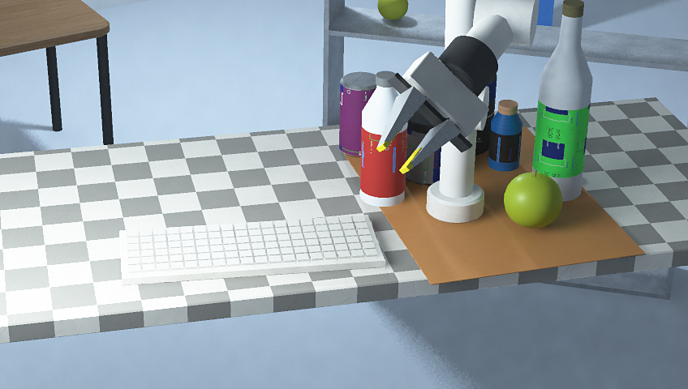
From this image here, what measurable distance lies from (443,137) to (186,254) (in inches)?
19.01

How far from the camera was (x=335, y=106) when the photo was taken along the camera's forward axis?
357.7 centimetres

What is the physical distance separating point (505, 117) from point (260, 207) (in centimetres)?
40.1

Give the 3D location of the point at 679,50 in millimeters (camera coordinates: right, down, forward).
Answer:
(760, -326, 3325)

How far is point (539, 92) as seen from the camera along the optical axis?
2.15 m

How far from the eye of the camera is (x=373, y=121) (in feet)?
6.92

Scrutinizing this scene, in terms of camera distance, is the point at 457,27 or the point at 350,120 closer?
the point at 457,27

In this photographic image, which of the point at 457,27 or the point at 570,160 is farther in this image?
the point at 570,160

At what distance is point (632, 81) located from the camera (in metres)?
4.68

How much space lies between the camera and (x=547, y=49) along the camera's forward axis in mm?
3320

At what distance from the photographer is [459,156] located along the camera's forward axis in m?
2.09

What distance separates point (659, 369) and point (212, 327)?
1.01 meters

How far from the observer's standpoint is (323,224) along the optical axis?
208.8cm

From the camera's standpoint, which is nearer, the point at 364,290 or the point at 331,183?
the point at 364,290

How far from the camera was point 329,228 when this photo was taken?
2.08m

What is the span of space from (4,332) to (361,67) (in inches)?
116.62

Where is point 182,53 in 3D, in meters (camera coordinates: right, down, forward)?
(-0.531, -0.462, 4.817)
